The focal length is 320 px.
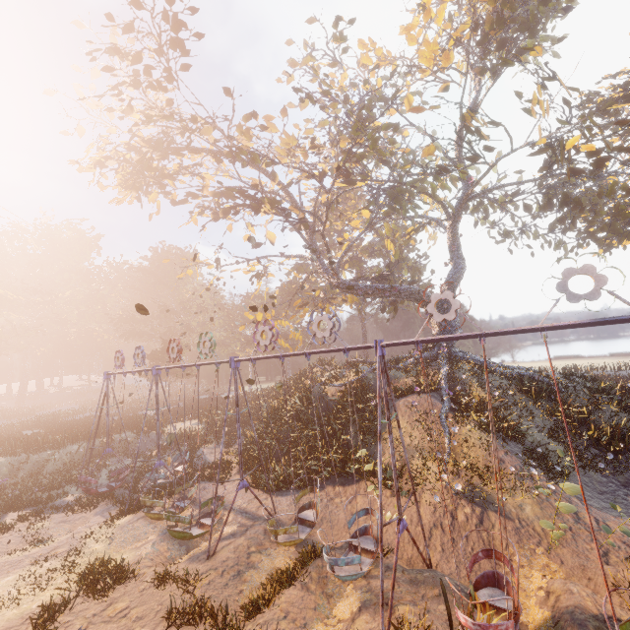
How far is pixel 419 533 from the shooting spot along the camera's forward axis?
10.5 meters

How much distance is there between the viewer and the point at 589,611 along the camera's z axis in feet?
22.1

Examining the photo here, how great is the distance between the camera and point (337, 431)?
16172mm

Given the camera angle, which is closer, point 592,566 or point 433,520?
point 592,566

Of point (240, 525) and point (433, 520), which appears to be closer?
point (433, 520)

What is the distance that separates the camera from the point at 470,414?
15.0 m

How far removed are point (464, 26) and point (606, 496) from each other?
1091 inches

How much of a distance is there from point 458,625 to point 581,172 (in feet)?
73.6

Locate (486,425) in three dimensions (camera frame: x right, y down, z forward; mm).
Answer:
(7289, 4699, 13367)

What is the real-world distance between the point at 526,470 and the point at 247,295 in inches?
2329

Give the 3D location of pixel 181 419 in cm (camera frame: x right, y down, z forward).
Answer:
(-1246, 980, 2944)

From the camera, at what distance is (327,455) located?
15430 millimetres

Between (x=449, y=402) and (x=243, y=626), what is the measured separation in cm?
1267

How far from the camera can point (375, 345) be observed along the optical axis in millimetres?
8266

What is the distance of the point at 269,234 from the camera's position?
21.1m

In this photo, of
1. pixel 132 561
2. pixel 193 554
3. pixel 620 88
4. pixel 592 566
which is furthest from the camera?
pixel 620 88

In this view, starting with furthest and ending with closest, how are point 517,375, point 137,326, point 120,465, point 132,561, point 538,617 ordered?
point 137,326 > point 120,465 > point 517,375 > point 132,561 > point 538,617

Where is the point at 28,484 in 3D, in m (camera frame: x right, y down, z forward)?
(-16.94, 10.02, 18.59)

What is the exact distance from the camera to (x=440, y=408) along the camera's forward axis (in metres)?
15.7

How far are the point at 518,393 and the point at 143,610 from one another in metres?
17.9

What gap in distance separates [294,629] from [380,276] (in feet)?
75.1

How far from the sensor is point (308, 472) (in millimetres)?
15789
